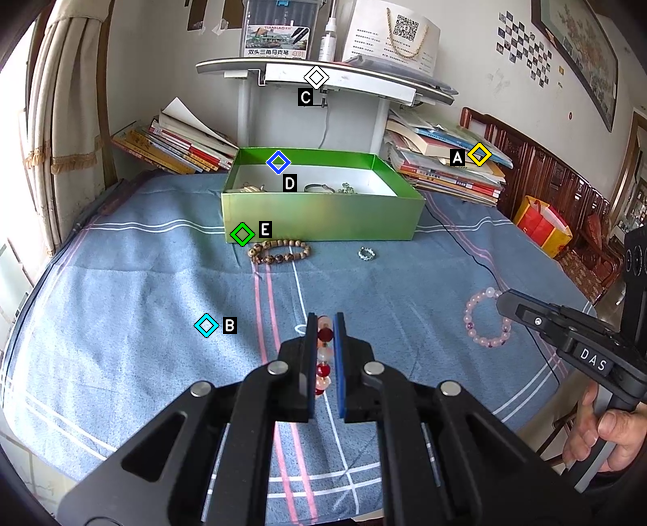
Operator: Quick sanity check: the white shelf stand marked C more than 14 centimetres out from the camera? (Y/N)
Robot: Y
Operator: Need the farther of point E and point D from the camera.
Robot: point D
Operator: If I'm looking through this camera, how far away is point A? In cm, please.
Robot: 46.6 centimetres
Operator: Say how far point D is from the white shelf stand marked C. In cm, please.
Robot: 18.8 centimetres
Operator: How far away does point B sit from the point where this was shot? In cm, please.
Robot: 21.3 centimetres
